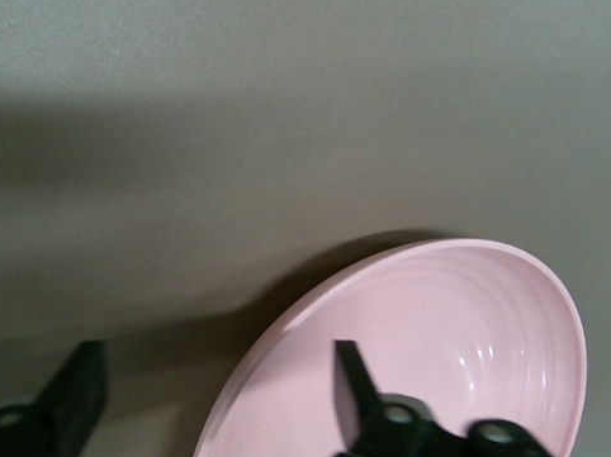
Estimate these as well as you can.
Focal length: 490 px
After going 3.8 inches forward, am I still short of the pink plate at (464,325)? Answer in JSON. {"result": false}
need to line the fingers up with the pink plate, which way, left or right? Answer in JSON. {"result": "right"}
